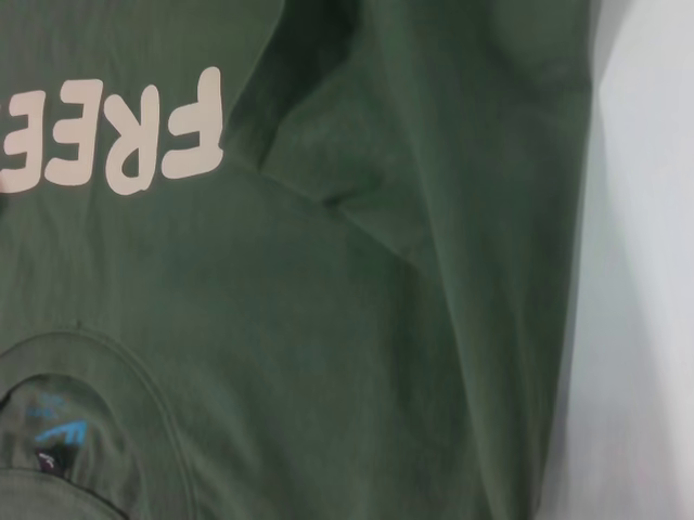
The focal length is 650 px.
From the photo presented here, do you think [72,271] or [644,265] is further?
[72,271]

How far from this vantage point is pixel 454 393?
22.8 centimetres

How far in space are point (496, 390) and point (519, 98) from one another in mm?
97

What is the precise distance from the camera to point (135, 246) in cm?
30.3

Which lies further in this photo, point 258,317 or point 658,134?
point 258,317

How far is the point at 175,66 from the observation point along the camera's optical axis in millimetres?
304

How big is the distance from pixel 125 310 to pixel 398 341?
0.136 metres

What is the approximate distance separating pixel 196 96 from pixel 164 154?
0.099 feet

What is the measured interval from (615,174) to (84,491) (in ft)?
0.841

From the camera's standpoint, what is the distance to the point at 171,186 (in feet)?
0.972

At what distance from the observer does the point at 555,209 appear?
21.3 cm

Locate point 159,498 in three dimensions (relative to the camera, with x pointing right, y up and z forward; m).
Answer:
(-0.080, -0.099, 0.275)

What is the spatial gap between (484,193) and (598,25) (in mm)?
66

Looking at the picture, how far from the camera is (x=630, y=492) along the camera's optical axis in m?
0.197

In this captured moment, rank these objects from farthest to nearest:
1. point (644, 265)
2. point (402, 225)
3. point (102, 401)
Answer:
point (102, 401), point (402, 225), point (644, 265)

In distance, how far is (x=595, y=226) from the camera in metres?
0.210

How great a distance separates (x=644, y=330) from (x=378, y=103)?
0.401 feet

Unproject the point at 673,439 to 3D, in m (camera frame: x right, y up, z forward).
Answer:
(0.093, -0.052, 0.193)

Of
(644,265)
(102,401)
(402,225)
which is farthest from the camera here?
(102,401)

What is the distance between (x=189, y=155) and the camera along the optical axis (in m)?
0.293

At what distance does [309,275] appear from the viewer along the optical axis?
25.6cm

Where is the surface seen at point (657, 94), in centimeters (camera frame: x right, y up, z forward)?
(9.4, 5.2, 20.5)

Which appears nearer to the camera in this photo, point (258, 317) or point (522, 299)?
point (522, 299)
